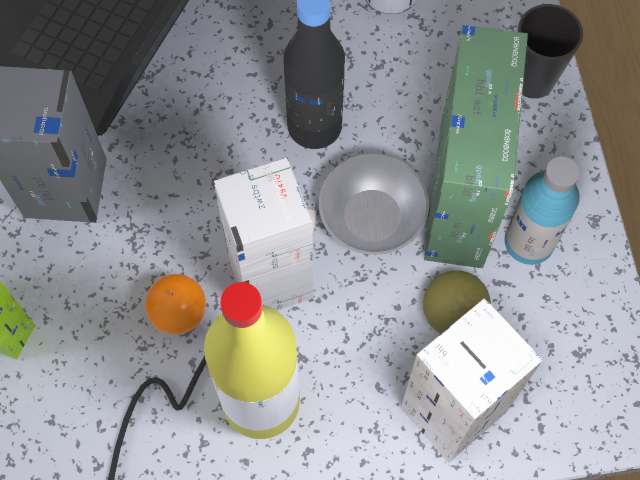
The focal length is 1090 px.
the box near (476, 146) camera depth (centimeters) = 96.0
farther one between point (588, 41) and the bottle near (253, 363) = point (588, 41)
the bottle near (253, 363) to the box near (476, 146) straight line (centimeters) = 28.1
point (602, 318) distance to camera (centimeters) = 110.1
